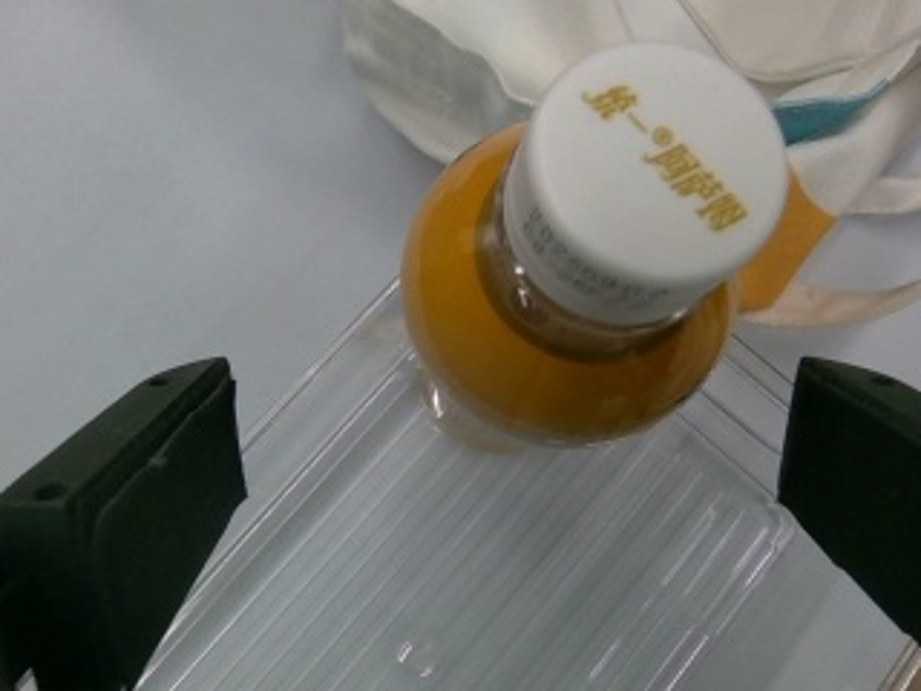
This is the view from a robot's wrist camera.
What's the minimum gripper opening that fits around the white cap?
To fit around the white cap, the fingers should spread 1.3 inches.

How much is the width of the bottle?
In reality, the bottle is 2.1 inches wide.

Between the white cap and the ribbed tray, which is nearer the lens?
Between the white cap and the ribbed tray, the nearer to the camera turns out to be the white cap.

